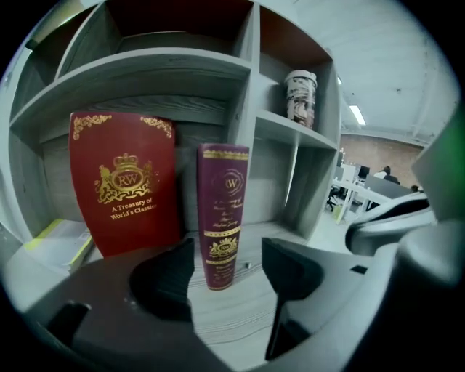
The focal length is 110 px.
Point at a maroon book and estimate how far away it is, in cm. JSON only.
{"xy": [221, 207], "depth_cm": 9.9}
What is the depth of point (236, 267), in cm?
18.9
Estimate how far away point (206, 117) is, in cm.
19.8
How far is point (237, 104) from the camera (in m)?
0.141
